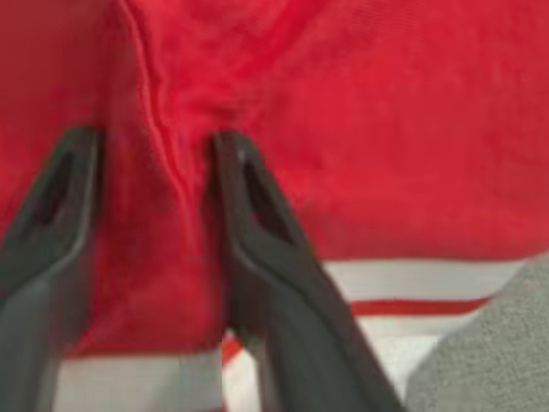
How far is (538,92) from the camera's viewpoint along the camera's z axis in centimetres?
14.5

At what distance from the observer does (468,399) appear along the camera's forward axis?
0.207m

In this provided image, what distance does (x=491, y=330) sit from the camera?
8.91 inches

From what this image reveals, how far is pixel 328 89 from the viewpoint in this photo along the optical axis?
130 millimetres
